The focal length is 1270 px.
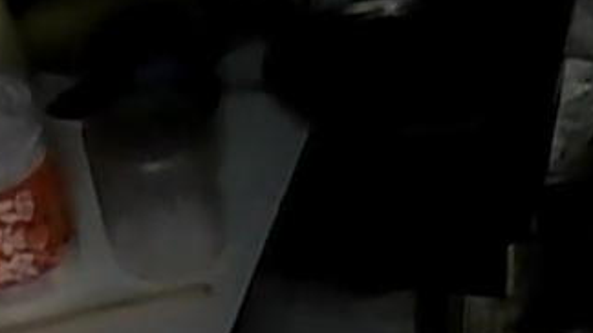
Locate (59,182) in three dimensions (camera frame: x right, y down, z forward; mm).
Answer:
(-148, 10, 790)

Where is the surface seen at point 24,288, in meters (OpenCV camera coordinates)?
(-0.169, 0.075, 0.787)

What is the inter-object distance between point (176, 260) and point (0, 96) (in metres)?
0.149

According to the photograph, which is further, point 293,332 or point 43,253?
point 293,332

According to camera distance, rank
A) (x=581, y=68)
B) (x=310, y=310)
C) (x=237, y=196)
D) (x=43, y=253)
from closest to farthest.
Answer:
1. (x=43, y=253)
2. (x=237, y=196)
3. (x=310, y=310)
4. (x=581, y=68)

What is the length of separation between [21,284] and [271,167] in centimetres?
20.5

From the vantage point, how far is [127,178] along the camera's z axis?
0.786 m

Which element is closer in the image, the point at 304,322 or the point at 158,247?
the point at 158,247

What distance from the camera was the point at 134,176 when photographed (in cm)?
78.6

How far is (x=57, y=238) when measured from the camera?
78.0 centimetres

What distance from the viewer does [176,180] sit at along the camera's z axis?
0.773 m

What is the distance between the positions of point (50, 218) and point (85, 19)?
0.281m

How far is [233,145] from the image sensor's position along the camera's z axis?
0.902m

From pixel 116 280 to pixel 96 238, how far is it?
0.096ft

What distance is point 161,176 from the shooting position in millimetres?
777

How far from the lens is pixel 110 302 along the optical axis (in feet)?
2.578

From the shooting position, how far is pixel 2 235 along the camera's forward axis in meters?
0.749

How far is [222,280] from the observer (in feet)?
2.650

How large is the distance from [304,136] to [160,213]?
156mm

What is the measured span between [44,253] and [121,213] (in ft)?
0.176

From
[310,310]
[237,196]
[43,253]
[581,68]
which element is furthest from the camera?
[581,68]

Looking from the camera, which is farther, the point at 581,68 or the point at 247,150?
the point at 581,68

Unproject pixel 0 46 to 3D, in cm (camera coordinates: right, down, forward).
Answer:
(-20.6, -8.3, 88.0)
